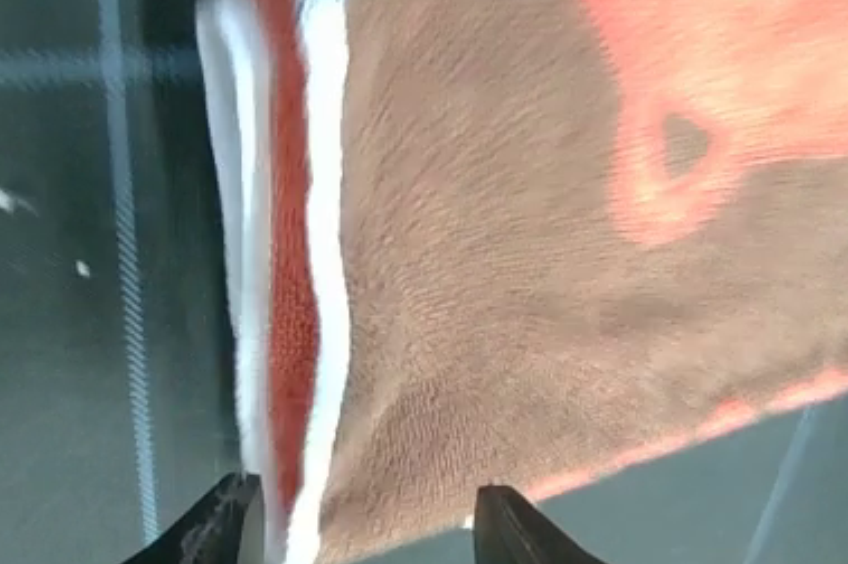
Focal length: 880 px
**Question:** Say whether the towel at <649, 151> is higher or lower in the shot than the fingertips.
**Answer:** Higher

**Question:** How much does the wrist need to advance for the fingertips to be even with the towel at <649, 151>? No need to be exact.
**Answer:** Around 8 centimeters

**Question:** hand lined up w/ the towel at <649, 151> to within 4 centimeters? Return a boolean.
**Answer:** False

